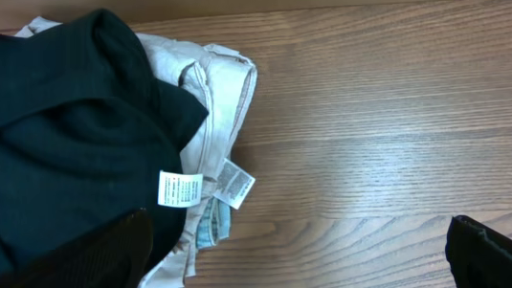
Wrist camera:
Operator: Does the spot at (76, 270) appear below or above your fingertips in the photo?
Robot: In the photo, the spot at (76, 270) is below the fingertips.
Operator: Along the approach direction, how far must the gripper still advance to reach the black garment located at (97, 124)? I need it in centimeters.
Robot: Still 12.6 cm.
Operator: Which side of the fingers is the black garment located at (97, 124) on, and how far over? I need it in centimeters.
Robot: Close to 14.7 cm to the left.
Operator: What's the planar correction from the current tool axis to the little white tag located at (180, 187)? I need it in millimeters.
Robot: The gripper should go 92 mm to the left and 80 mm down.
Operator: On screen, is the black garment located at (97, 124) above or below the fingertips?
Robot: The black garment located at (97, 124) appears above the fingertips in the photo.
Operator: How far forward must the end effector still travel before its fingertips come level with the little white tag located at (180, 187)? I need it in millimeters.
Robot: About 118 mm, forward only.
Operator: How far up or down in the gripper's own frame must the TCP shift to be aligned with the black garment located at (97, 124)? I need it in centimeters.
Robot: The up/down offset of the black garment located at (97, 124) from the tool axis, in the gripper's own frame, is 3.1 cm down.
